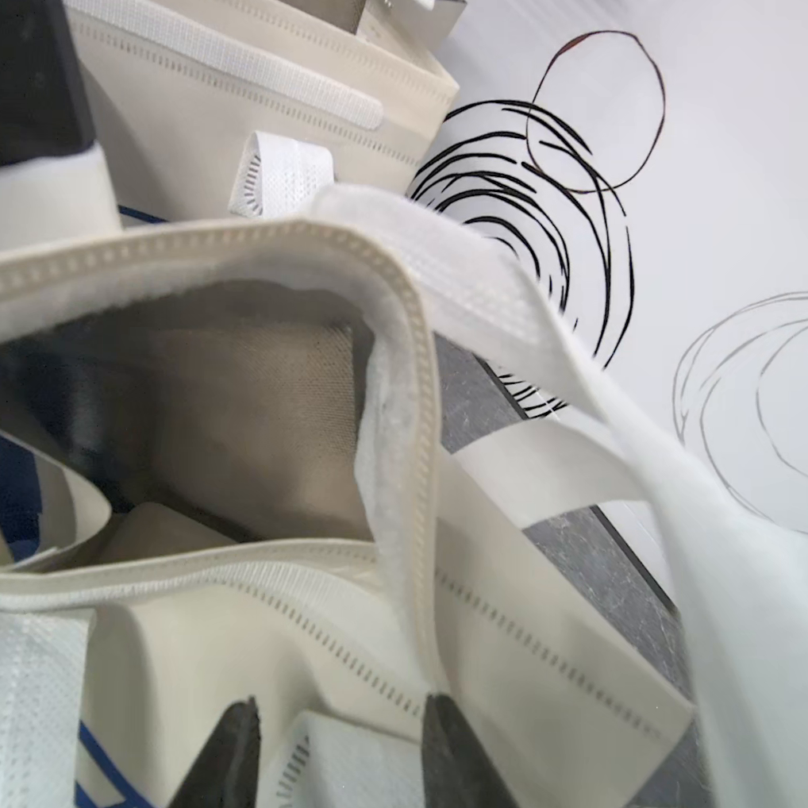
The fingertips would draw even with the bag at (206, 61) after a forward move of 13.9 cm.
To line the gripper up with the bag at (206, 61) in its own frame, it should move 4.5 cm left and 10.7 cm up.
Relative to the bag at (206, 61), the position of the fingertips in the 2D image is lower.
